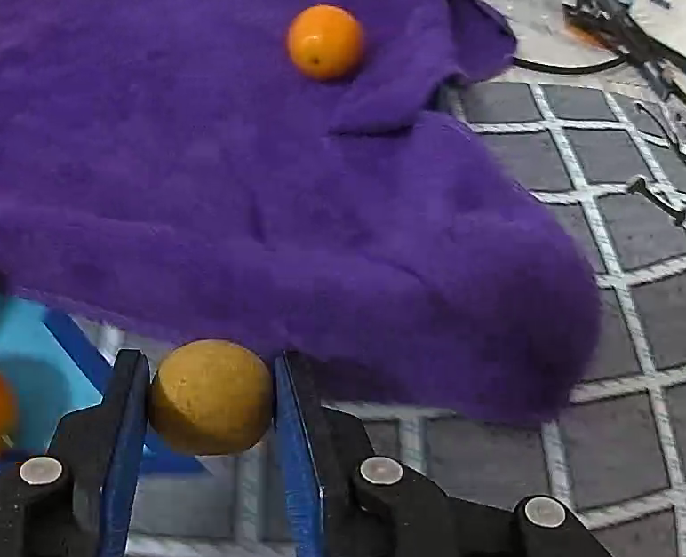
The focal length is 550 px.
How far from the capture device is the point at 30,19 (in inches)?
9.37

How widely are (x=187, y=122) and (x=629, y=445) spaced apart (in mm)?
194

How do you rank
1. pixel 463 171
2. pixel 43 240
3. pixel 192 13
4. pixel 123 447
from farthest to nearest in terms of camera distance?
pixel 192 13 > pixel 463 171 > pixel 43 240 > pixel 123 447

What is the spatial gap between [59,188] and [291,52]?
4.28 inches

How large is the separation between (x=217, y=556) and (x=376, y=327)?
0.227 ft

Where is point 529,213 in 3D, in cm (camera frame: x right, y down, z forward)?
(5.2, -1.7, 14.6)

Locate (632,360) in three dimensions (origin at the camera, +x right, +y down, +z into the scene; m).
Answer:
(0.098, 0.028, 0.164)

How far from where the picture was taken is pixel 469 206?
0.470 feet

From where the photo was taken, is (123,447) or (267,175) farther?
(267,175)

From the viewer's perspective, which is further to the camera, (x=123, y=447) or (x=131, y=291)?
(x=131, y=291)

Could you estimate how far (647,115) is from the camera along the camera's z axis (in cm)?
24.4

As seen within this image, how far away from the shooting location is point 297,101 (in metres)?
0.211

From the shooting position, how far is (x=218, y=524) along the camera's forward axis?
127 millimetres

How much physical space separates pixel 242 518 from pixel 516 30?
276 millimetres

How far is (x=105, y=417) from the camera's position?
8.8 cm

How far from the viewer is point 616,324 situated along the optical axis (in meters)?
0.172

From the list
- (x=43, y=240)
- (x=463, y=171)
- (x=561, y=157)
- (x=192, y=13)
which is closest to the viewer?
(x=43, y=240)

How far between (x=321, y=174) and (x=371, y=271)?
0.070m

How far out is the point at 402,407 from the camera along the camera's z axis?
5.93 inches

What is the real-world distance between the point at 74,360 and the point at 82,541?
0.092 meters

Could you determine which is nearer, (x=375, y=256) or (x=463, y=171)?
(x=375, y=256)

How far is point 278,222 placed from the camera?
6.90 inches

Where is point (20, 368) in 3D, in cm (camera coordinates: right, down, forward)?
(-9.3, 2.9, 14.0)
